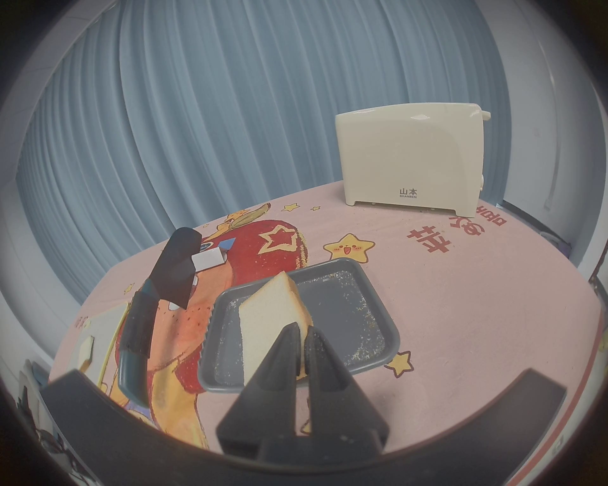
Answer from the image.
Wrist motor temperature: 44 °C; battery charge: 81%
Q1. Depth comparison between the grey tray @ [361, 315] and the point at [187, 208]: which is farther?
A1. The point at [187, 208].

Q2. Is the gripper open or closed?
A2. The gripper is mostly closed, with only a narrow gap between its fingers.

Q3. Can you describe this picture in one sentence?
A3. A dark gripper reaches toward a slice of bread on a grey tray, on a pink cartoon-printed table with a cream toaster in front of a blue curtain.

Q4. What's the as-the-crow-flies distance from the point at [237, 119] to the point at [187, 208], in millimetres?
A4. Around 598 millimetres.

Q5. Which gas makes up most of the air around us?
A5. Nitrogen makes up most of the air around us.

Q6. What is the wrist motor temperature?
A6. The wrist motor temperature is 44 °C.

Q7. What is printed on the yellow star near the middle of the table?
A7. The yellow star has a smiling cartoon face on it.

